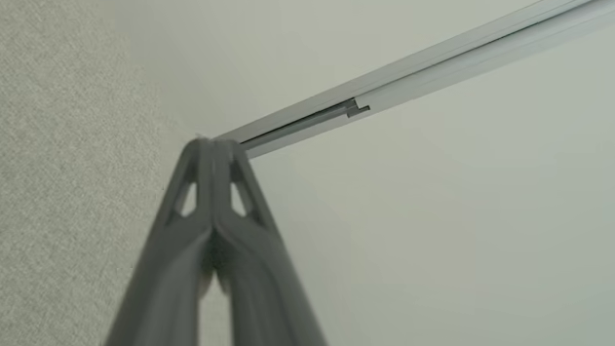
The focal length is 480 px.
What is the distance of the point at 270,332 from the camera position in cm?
6.8

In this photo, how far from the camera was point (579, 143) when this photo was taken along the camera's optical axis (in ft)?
2.651

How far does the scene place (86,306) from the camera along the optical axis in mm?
235

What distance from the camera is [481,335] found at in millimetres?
1066

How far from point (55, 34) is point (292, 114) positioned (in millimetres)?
507

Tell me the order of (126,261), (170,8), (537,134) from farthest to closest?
(537,134), (170,8), (126,261)

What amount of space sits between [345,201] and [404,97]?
0.215m

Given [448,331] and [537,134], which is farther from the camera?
[448,331]

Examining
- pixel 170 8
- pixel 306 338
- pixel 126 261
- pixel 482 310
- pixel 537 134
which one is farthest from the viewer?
pixel 482 310

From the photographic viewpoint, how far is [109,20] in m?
0.379

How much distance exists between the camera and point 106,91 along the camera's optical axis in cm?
32.3

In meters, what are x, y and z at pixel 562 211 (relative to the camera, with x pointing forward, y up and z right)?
(0.885, -0.061, 0.420)

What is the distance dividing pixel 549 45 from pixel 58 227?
705 millimetres

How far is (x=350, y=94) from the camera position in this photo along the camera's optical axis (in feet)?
2.479

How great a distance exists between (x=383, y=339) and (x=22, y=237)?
0.967m

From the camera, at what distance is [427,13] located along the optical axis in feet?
2.244

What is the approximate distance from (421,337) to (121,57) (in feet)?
2.972

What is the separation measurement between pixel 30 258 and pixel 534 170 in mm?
795

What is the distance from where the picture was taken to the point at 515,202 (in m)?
0.873

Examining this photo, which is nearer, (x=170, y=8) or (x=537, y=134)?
(x=170, y=8)

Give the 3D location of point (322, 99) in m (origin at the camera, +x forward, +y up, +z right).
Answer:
(0.759, 0.117, 0.022)

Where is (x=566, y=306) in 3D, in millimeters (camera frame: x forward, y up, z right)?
(1015, -247, 481)

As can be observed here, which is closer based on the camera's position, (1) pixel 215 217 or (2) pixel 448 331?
(1) pixel 215 217
